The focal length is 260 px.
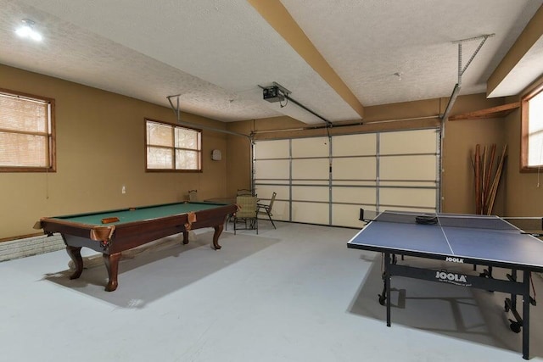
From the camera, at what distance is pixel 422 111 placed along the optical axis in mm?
5969

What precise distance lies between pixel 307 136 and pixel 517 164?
4.35 m

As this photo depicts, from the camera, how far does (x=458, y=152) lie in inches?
223

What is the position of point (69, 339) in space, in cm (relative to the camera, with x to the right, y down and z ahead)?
(-164, 128, 214)

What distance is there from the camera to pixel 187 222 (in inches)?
153

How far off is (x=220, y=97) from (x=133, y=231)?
363cm

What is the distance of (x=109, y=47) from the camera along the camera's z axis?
3.51 m

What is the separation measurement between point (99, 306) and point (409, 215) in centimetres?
414

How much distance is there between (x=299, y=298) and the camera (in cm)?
286

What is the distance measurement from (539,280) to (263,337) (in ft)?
12.0

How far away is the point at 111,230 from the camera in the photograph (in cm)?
279

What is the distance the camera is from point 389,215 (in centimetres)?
405

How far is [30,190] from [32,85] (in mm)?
1725

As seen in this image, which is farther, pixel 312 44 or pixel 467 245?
pixel 312 44

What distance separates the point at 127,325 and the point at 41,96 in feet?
14.0

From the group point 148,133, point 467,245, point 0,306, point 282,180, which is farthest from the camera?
point 282,180

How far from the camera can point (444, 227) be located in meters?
3.04

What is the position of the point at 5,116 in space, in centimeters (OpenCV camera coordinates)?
(-412, -100, 410)

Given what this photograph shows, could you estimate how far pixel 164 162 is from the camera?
21.8 feet

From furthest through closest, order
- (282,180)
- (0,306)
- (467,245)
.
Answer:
1. (282,180)
2. (0,306)
3. (467,245)

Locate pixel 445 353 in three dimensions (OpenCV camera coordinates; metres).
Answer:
(1.30, 1.29, 1.98)

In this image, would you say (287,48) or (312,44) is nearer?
(287,48)

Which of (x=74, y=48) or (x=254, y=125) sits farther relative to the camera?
(x=254, y=125)
